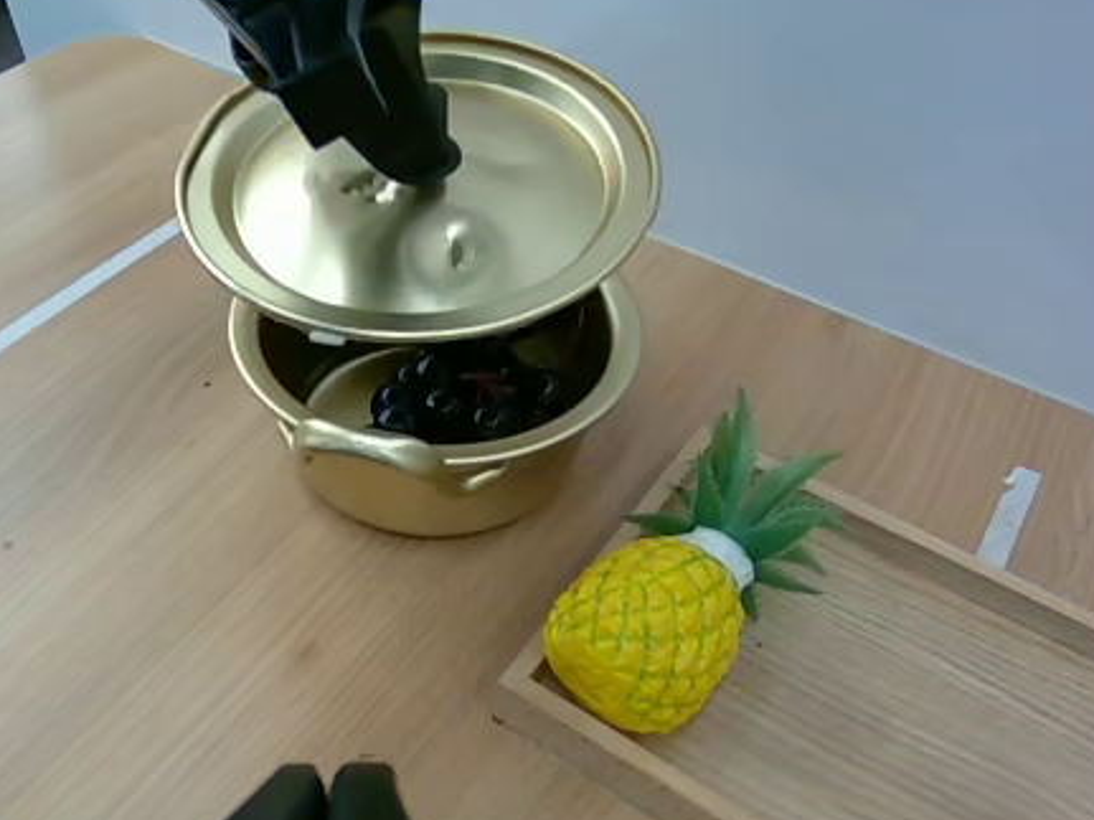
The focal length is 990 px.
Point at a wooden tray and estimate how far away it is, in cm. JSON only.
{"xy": [970, 773], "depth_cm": 34.3}
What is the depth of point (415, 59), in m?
0.288
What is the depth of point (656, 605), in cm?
31.5
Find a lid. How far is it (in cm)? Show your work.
Pixel: (338, 250)
Endpoints: (200, 259), (648, 133)
Size in the image = √((648 - 200)² + (259 - 133)²) = 465 px
Actual size ≈ 16.6 cm
Depth = focal length × actual size / size in the image = 990 × 16.6 / 465 = 35.3 cm
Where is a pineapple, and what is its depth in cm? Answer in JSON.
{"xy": [643, 638], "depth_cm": 31.0}
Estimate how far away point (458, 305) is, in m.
0.326
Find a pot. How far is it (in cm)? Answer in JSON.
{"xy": [275, 359], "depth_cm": 40.4}
